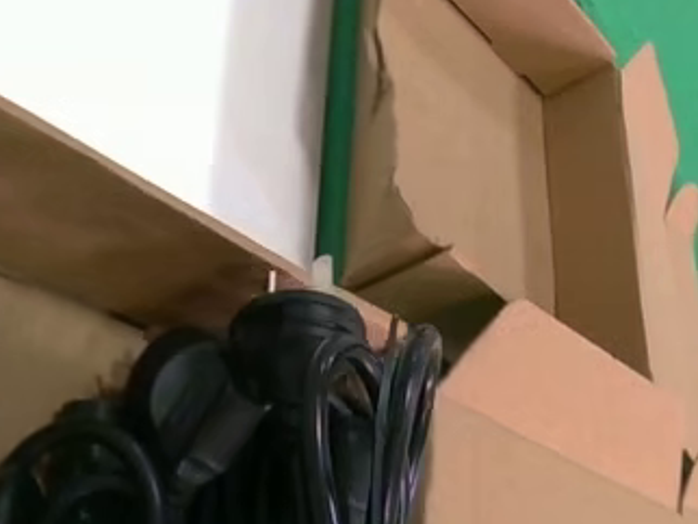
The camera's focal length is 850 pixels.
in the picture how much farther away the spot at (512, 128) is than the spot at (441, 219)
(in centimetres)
10.0cm more distance.
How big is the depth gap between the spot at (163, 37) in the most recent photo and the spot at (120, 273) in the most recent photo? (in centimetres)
Close to 8.7cm.
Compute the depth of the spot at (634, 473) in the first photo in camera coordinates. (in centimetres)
Maybe 37.6cm.
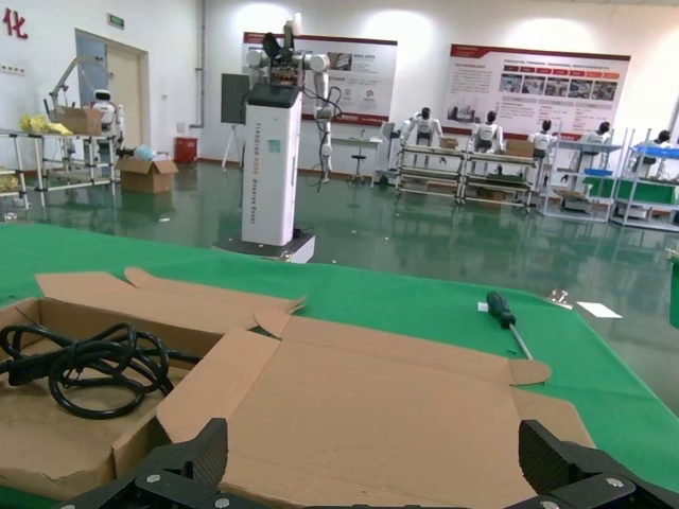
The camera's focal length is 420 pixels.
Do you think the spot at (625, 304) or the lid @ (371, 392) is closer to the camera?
It's the lid @ (371, 392).
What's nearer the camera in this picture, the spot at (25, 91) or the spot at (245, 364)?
The closer one is the spot at (245, 364).
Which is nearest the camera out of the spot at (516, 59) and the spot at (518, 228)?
The spot at (518, 228), by the look of it.
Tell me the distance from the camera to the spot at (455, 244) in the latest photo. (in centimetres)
The camera is 415.7cm from the spot at (455, 244) in the latest photo.
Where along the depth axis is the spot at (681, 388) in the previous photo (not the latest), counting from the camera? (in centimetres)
I'd estimate 48.9cm.
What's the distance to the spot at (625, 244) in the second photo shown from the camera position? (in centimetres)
Maybe 475.2cm.
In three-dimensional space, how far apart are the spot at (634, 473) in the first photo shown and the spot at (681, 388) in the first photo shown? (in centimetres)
Roughly 13.0cm in a straight line.
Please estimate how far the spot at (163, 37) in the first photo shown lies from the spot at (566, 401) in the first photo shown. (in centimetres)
Just about 21.7cm.
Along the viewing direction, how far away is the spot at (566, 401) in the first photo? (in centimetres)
Depth: 34.7cm.
